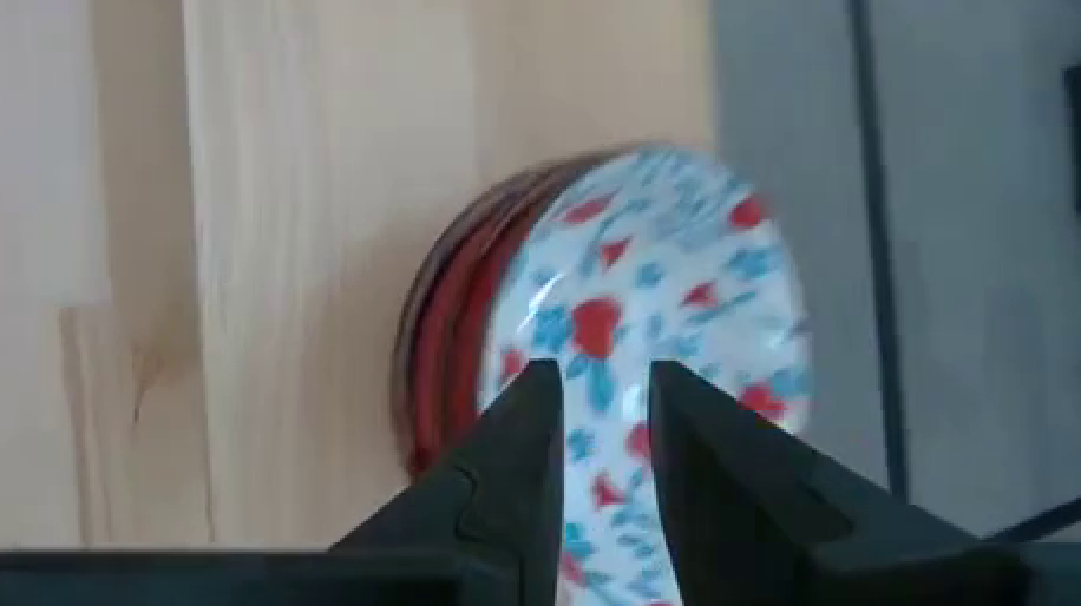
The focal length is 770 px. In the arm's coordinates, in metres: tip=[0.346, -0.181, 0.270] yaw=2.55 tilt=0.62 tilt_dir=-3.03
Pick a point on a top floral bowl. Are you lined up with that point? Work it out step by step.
Top floral bowl: pixel (652, 277)
Spot straight below the gripper: (339, 327)
Error right in the image ~ 0.070 m
Error up in the image ~ 0.016 m
Image right, in the arm's axes = (cos(yaw), sin(yaw)) = (cos(2.55), sin(2.55)) = (-0.830, 0.558)
Image up, in the arm's axes = (-sin(yaw), cos(yaw)) = (-0.558, -0.830)
Move = error right * image right + error up * image up = 0.070 * (-0.830, 0.558) + 0.016 * (-0.558, -0.830) = (-0.067, 0.026) m
New position = tip + move = (0.346, -0.181) + (-0.067, 0.026) = (0.279, -0.155) m
Distance to move = sqrt((-0.067)**2 + 0.026**2) = 0.072 m
Lined up (within 0.02 m)? 0.072 >= 0.02, so no
